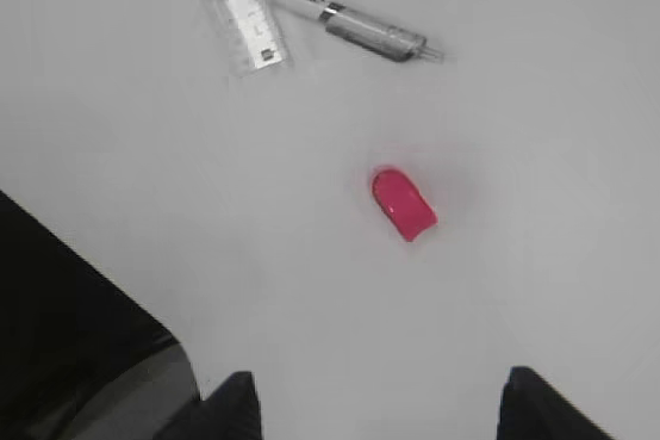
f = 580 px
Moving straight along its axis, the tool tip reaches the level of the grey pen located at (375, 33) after 208 mm.
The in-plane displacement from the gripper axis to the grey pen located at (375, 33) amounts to 3 mm right and 57 mm up.
